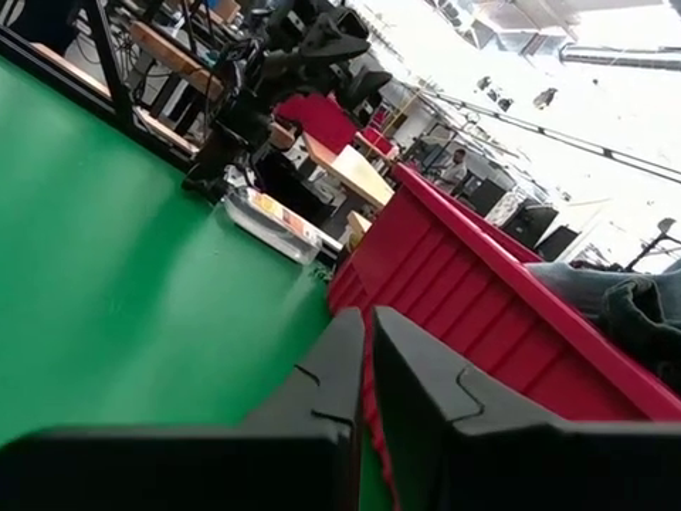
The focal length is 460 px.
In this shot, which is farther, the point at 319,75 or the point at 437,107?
the point at 437,107

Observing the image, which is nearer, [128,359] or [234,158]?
[128,359]

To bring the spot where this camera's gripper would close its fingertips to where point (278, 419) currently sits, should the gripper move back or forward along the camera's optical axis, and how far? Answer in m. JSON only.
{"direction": "back", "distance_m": 0.051}

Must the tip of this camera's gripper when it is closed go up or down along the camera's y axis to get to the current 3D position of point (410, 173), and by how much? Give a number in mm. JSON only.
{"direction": "up", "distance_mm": 119}

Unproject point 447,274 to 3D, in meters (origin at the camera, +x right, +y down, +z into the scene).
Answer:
(0.101, 0.018, 0.444)

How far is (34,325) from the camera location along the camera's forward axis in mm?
279

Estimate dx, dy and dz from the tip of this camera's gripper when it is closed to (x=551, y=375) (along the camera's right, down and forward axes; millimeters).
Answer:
(134, 60, 200)

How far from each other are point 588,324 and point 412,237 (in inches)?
9.55

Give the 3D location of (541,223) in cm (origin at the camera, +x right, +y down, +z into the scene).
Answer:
(207.1, -32.9, 489.4)

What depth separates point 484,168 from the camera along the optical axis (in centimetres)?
545.2

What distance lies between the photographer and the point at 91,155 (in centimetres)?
53.8

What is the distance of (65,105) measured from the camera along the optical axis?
0.61 m

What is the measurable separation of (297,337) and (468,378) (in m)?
0.46

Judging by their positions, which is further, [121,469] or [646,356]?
[646,356]

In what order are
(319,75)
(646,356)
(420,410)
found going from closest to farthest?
(420,410) < (646,356) < (319,75)

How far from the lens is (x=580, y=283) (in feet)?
1.11

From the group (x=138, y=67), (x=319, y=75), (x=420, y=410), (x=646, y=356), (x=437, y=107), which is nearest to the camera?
(x=420, y=410)

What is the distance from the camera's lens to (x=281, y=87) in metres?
0.61

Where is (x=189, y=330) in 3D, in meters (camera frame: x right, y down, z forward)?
(-0.131, 0.064, 0.392)

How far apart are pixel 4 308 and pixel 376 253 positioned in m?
0.40

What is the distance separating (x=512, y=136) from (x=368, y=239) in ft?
17.77

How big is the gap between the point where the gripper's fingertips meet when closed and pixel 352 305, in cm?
47.0

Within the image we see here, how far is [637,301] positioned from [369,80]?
388 millimetres

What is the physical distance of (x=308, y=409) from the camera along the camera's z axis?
61mm

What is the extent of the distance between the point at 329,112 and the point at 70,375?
7.071 ft

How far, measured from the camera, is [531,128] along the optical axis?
5459 millimetres

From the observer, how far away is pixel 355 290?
0.59 m
